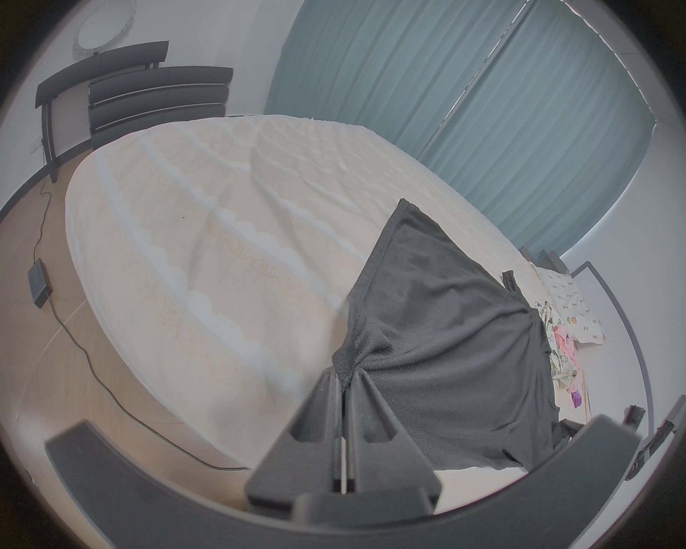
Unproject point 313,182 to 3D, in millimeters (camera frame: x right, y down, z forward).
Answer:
(-45, -145, 273)

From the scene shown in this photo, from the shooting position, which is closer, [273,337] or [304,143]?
[273,337]

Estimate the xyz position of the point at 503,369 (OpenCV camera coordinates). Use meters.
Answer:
(0.217, 0.128, 0.183)

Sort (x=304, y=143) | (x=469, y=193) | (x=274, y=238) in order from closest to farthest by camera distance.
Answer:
(x=274, y=238), (x=304, y=143), (x=469, y=193)

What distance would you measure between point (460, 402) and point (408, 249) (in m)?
0.192

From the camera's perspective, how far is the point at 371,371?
4.89 inches

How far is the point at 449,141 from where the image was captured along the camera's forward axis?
3.765 ft

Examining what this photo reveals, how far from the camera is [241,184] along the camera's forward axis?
0.195 metres

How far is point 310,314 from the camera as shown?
0.142 metres

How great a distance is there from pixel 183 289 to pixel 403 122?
1.800 metres

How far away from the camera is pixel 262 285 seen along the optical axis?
0.456 feet

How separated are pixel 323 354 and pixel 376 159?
2.065ft

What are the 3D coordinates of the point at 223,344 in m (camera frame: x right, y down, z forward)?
(-0.077, 0.045, 0.104)

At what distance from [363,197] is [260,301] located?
25.8cm

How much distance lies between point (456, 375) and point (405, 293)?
0.098m

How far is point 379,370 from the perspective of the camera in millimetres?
127

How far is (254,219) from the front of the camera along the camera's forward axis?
0.172m

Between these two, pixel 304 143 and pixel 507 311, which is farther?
pixel 304 143

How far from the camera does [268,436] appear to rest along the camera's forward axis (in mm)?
86

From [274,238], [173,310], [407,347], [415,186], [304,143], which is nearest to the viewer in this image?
[173,310]

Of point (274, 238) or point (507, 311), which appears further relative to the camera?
point (507, 311)

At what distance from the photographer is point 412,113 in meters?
1.148

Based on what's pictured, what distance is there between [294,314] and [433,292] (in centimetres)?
16.4
